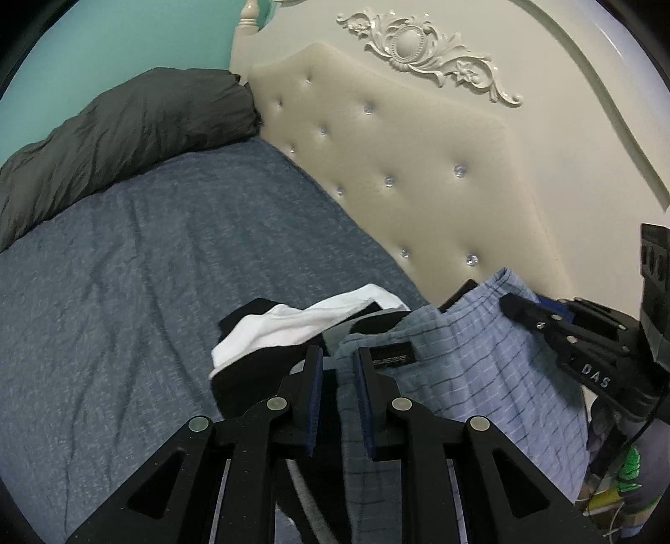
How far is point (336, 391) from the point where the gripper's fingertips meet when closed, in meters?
0.024

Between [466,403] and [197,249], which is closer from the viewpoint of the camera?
[466,403]

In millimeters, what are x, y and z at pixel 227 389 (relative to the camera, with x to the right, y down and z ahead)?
(-111, 107, 231)

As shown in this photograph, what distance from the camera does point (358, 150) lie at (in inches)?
16.94

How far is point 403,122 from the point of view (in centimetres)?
33.6

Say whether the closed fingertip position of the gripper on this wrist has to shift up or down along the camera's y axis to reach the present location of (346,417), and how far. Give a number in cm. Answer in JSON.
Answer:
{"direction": "down", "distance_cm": 3.9}

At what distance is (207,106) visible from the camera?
46.6 centimetres

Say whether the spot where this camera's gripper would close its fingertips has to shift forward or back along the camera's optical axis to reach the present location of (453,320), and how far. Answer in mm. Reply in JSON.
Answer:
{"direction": "forward", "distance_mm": 26}

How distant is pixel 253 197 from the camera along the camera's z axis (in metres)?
0.521

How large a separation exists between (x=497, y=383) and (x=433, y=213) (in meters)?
0.306

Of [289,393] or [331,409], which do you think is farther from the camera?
[331,409]

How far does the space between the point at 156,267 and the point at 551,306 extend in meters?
0.548

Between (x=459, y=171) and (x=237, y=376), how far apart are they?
38.1cm

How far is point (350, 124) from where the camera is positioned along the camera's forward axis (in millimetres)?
411

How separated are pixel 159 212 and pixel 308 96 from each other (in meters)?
0.409

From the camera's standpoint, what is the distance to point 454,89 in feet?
0.839

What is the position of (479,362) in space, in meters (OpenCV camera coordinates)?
(0.092, 0.049, 0.140)

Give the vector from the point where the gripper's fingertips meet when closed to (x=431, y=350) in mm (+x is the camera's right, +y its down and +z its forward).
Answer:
(59, 5, 15)

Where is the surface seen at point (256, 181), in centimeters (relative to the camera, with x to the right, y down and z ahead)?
(-18.4, -23.9, 54.5)

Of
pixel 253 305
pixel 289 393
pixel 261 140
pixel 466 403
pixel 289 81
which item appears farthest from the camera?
pixel 261 140

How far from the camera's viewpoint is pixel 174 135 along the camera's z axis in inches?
18.30

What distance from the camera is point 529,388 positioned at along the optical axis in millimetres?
131

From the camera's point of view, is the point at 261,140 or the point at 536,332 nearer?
the point at 536,332

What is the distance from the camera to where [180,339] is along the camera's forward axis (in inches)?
13.35

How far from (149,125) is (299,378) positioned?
2.207 feet

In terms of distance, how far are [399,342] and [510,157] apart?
0.291 meters

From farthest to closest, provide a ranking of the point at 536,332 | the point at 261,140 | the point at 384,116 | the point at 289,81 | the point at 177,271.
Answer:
1. the point at 261,140
2. the point at 289,81
3. the point at 177,271
4. the point at 384,116
5. the point at 536,332
